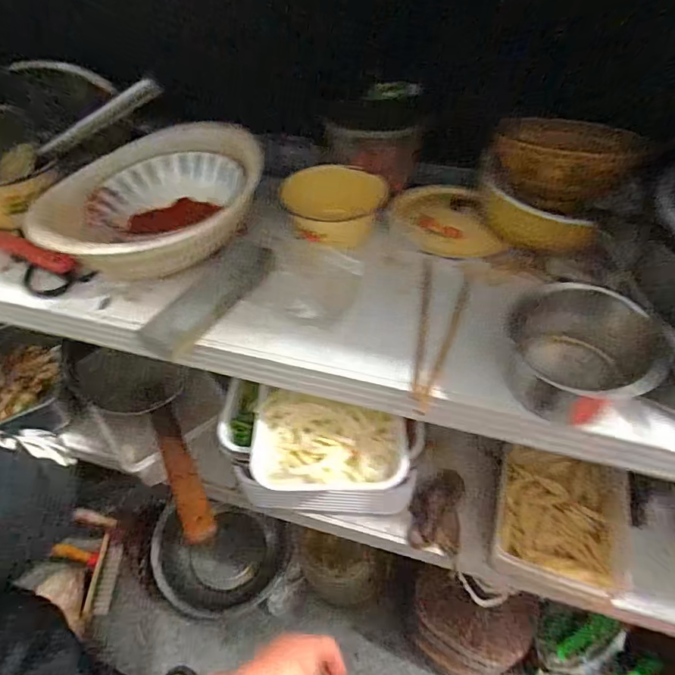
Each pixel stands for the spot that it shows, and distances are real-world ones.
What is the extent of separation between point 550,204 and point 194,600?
130.5 cm

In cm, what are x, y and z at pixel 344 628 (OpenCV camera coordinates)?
(1.8, 74.6, 120.6)

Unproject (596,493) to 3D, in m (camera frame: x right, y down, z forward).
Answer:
(0.427, 0.257, 0.776)

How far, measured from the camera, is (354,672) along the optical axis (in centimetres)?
115.9

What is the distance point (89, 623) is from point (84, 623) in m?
0.01

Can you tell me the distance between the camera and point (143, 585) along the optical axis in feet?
4.34

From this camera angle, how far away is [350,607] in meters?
1.22

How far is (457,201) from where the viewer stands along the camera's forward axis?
676 mm

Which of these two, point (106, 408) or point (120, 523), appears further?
point (120, 523)

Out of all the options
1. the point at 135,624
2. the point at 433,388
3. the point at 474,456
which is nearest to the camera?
the point at 433,388

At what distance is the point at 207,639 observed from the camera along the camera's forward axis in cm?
124.9

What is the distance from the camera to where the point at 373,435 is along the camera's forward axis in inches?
25.07

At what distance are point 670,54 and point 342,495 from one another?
2.433 feet

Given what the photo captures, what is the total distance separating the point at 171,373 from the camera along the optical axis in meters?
0.95

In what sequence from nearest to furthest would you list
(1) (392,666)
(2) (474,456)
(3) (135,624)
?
1. (2) (474,456)
2. (1) (392,666)
3. (3) (135,624)

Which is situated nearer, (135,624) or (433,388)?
(433,388)

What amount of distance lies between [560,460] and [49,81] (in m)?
1.17

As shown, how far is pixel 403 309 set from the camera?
58.2cm

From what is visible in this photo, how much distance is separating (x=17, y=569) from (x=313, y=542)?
3.208 feet

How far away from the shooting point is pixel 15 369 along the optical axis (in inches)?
39.70

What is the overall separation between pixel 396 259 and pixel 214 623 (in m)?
1.16

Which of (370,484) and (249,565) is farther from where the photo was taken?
(249,565)

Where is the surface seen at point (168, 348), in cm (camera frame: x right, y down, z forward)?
(-18.9, 1.2, 52.7)
